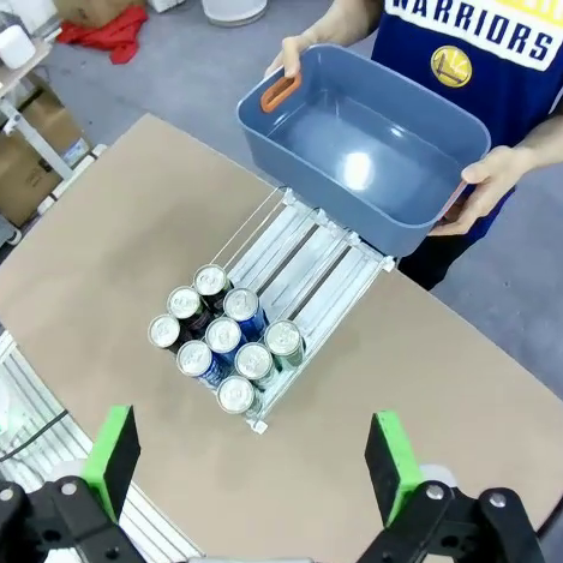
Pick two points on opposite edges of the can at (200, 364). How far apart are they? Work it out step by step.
Actual size ~ 4.6 cm
Endpoints: (190, 376), (212, 352)
Apparent size = sqrt((212 - 190)**2 + (376 - 352)**2) = 33 px
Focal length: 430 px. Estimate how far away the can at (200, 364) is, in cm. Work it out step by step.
Depth = focal length * actual size / apparent size = 430 * 4.6 / 33 = 59.9 cm
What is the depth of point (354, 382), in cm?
69.5
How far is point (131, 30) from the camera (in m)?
2.31
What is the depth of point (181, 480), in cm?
69.1
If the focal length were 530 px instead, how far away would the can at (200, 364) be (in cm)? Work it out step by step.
Depth = focal length * actual size / apparent size = 530 * 4.6 / 33 = 73.9 cm
